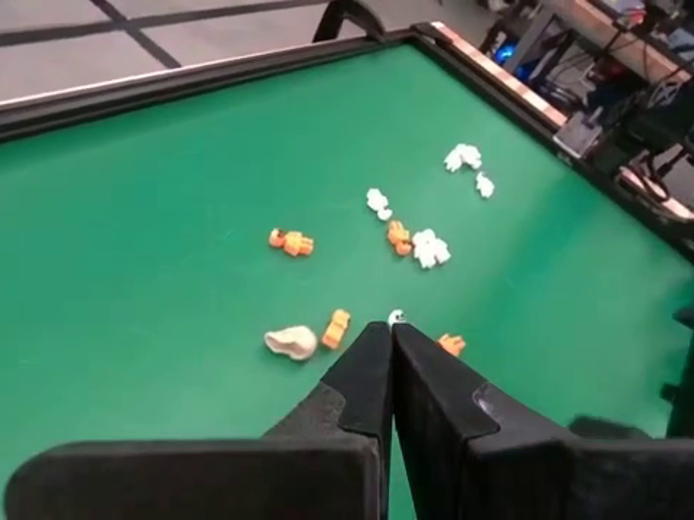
What's the camera's distance to the spot at (580, 22) in mm? Number only. 1720
What's the camera's distance to the spot at (540, 163) in mm? Number only. 686
What's the camera's distance to the spot at (576, 64) in mm? Number only. 2982
What's the camera's distance to the spot at (648, 353) in mm? Number only. 500
What's the camera's distance to the spot at (68, 156) in mm? Number only. 355
What's the camera's distance to the spot at (74, 72) in mm? Number only. 1484
